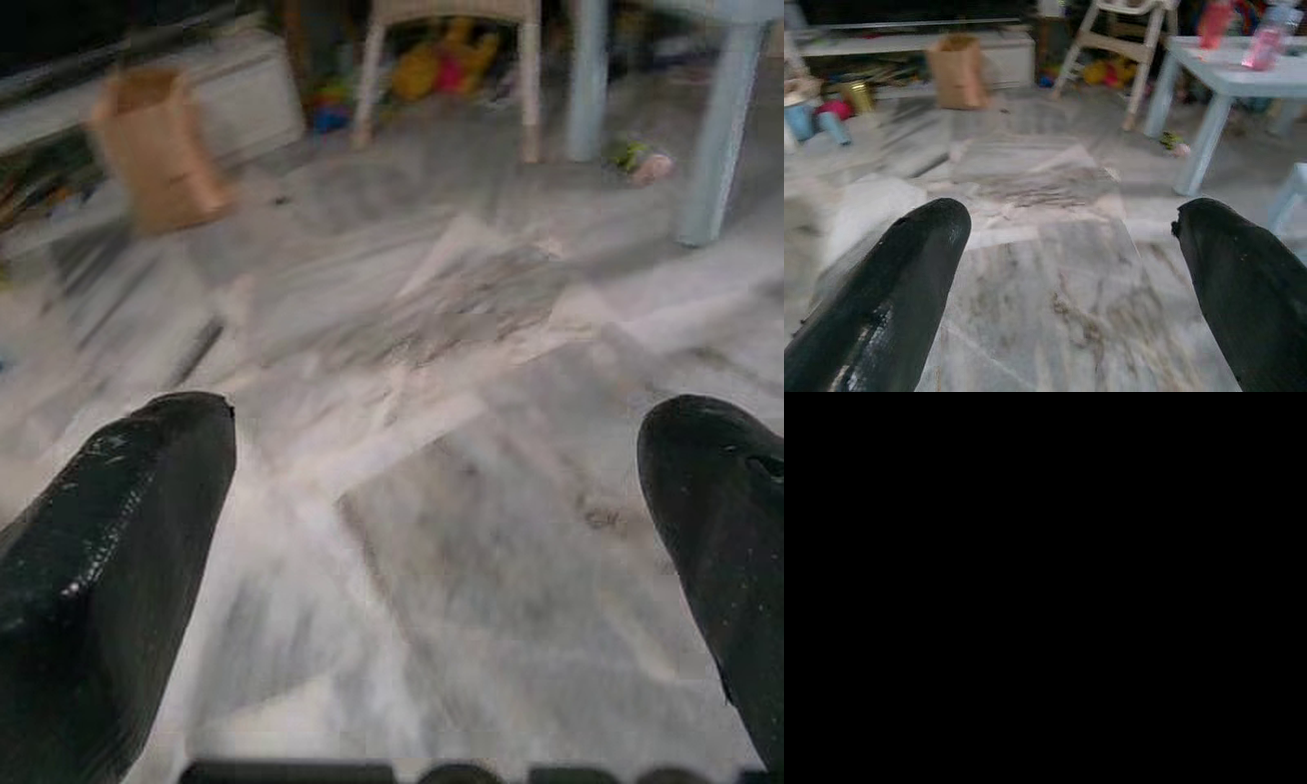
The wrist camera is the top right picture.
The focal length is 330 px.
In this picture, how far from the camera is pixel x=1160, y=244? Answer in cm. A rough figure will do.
112 cm
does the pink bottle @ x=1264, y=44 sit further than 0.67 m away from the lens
yes
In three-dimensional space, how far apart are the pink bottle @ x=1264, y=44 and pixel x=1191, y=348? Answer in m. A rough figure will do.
0.96 m
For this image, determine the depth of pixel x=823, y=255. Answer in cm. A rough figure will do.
106 cm
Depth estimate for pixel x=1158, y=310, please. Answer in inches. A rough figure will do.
37 in
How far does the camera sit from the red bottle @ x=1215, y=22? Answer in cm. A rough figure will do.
124 cm
